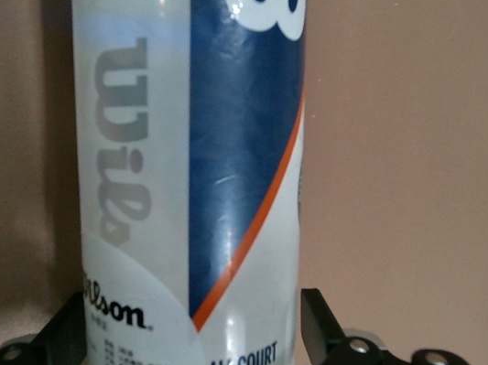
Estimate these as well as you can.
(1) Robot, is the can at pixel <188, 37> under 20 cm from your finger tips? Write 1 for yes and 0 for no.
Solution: 1
